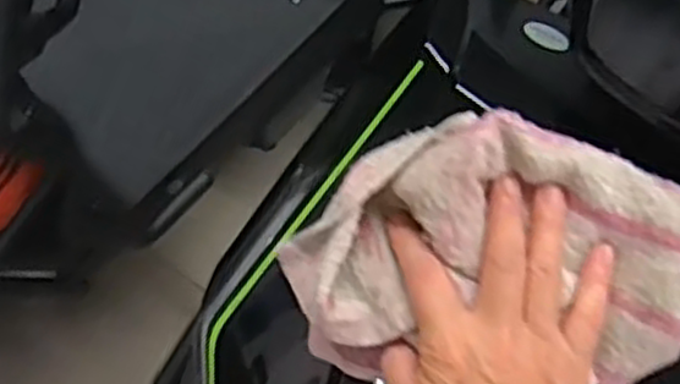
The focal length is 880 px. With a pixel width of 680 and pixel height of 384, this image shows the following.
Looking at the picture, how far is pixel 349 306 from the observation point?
0.454 meters

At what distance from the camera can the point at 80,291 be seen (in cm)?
132.9

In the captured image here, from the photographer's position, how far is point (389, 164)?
0.440 meters

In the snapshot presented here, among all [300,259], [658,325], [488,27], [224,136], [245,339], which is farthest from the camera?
[224,136]

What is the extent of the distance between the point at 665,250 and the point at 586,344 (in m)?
0.058

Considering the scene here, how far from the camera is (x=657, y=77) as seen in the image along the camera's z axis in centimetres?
58.1

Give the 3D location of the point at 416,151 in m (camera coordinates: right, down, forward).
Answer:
(0.038, -0.021, 0.440)

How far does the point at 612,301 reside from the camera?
42.8cm

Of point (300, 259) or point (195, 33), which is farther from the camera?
point (195, 33)

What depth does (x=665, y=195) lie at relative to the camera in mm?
415

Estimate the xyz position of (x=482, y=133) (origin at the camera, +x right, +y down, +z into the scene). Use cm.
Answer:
(6.9, -2.8, 42.3)

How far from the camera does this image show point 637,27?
1.912 feet

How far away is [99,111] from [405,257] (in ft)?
3.098

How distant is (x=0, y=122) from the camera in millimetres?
758

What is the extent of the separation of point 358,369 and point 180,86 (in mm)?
882

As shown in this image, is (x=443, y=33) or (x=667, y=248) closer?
(x=667, y=248)

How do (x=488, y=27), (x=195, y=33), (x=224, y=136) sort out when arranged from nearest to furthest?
(x=488, y=27) < (x=224, y=136) < (x=195, y=33)

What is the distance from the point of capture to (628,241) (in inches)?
16.71

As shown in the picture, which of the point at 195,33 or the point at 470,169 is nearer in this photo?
the point at 470,169

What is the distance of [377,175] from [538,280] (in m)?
0.093

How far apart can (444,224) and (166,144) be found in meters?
0.847

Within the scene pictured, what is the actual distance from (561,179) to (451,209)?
0.057 m

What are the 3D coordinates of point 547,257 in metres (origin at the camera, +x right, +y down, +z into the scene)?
(0.100, 0.032, 0.426)
